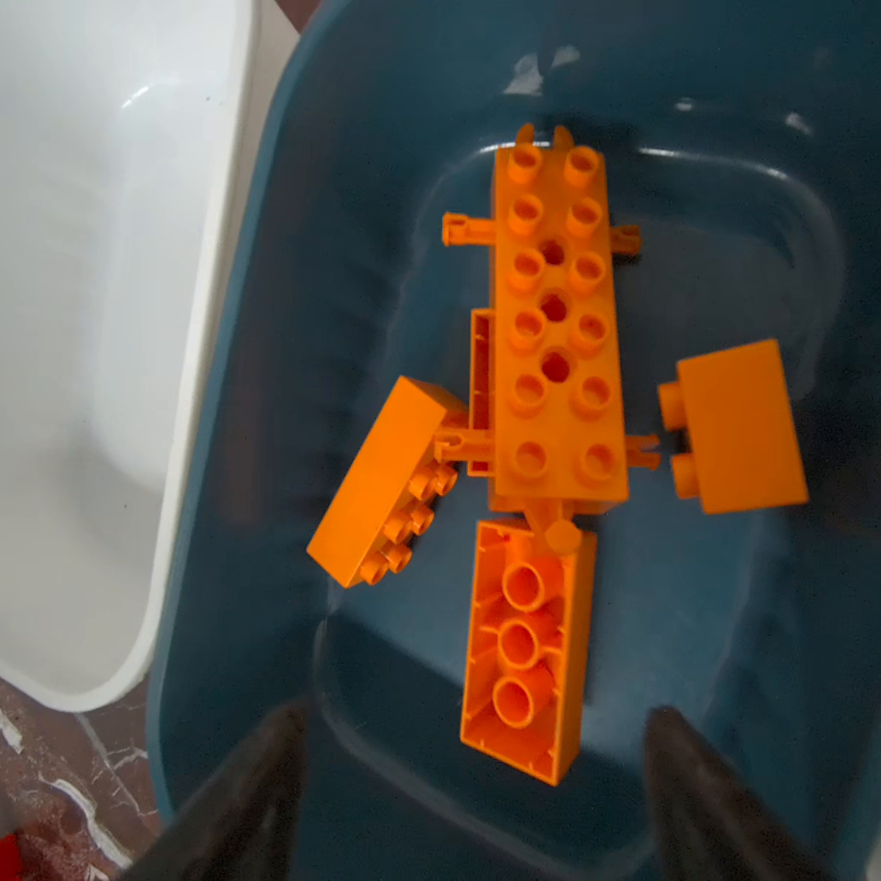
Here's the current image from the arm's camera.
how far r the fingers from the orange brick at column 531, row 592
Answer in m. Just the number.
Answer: 0.059
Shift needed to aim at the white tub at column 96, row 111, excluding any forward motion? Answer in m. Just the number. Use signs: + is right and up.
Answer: (-0.169, 0.113)
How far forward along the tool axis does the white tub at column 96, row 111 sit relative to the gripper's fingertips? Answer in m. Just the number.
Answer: 0.213
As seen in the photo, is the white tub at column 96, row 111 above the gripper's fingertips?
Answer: yes
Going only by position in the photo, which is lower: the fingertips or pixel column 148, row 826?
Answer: pixel column 148, row 826
